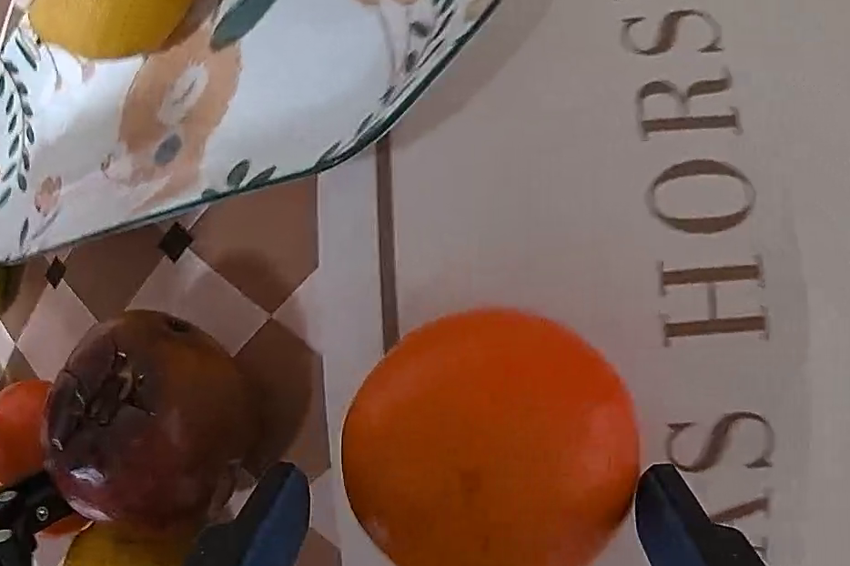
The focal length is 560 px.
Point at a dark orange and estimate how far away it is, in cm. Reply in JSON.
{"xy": [491, 448], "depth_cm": 10.5}
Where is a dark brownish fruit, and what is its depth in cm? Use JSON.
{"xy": [147, 415], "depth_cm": 12.2}
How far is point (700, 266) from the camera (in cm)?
13.9
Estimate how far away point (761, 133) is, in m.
0.134
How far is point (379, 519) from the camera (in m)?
0.111
